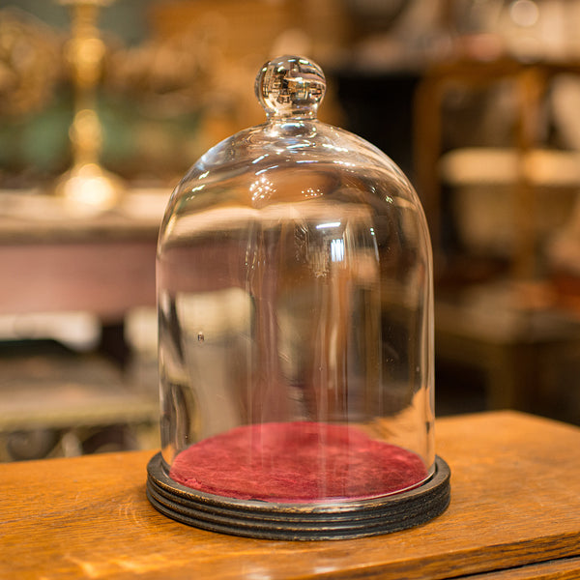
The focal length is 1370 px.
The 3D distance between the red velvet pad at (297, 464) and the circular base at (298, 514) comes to 65 mm.
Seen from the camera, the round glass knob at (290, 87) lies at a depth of 832 mm.
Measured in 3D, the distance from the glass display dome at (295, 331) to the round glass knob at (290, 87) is 149 mm.
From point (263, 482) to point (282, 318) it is 109 mm.
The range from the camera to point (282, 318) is 853 mm.
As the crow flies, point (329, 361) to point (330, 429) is 46 mm.
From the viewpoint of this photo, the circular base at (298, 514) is 765 mm away.
